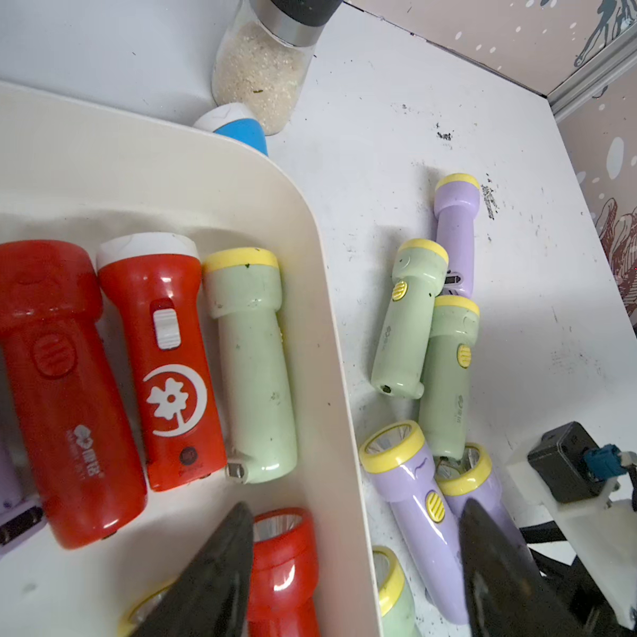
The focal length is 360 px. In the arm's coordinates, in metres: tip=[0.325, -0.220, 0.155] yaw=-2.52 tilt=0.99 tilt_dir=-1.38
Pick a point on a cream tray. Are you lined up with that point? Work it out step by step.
Cream tray: at (324, 310)
Going straight down, the gripper lands at: (225, 491)
Gap right in the picture ≈ 0.022 m
Gap up in the picture ≈ 0.083 m
Picture right, in the arm's axes = (cos(yaw), sin(yaw)) = (cos(-2.52), sin(-2.52)) = (-0.813, -0.582)
Picture up, in the arm's axes = (-sin(yaw), cos(yaw)) = (0.582, -0.813)
Move = gap right × picture right + gap up × picture up = 0.022 × (-0.813, -0.582) + 0.083 × (0.582, -0.813) = (0.030, -0.080) m
Target = tip + move = (0.325, -0.220) + (0.030, -0.080) = (0.355, -0.300) m
Length of the move = √(0.030² + (-0.080)²) = 0.085 m
Lined up (within 0.02 m)? 0.085 ≥ 0.02, so no
